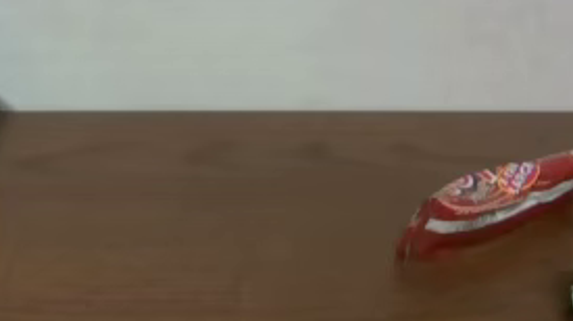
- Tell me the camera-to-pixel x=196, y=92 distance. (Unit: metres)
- It's roughly 0.610 metres from the lens.
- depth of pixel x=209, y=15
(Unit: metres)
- It's about 0.581 metres away.
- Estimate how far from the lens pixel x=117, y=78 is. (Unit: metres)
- It's about 0.593 metres away.
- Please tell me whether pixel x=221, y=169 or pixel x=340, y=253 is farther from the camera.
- It's pixel x=221, y=169.
